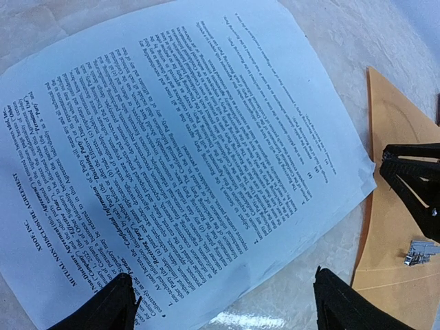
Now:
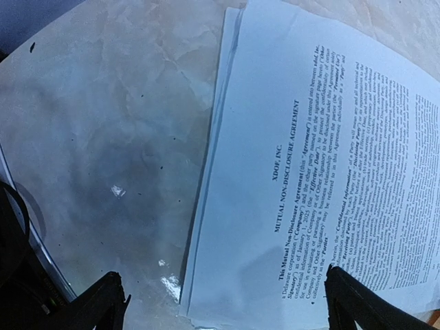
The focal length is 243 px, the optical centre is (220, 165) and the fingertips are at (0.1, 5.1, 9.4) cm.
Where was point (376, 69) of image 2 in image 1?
[71, 67]
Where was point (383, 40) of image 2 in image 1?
[75, 23]
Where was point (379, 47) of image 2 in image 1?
[70, 40]
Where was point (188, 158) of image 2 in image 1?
out of view
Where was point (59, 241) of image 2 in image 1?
out of view
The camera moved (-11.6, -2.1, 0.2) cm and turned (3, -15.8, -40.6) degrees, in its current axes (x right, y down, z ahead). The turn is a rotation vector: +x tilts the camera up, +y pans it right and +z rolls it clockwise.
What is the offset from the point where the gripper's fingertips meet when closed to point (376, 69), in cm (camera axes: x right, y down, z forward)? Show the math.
Same point in image 1: (71, 67)
Lens distortion: too large to triangulate
Depth ≈ 14.7 cm
Right of the camera ≈ 11.7 cm
Down from the camera ≈ -7.2 cm
From the fingertips = (right, down, depth) - fingertips = (11.7, -7.2, 14.7) - (0.1, 5.1, 9.4) = (11.6, -12.3, 5.3) cm
Between the fingers? no
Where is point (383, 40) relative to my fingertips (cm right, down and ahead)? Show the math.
Same point in image 1: (75, 23)
Lens distortion: too large to triangulate
Depth ≈ 15.3 cm
Right of the camera ≈ 13.7 cm
Down from the camera ≈ -10.6 cm
From the fingertips = (right, down, depth) - fingertips = (13.7, -10.6, 15.3) - (0.1, 5.1, 9.4) = (13.6, -15.7, 5.9) cm
Between the fingers? no
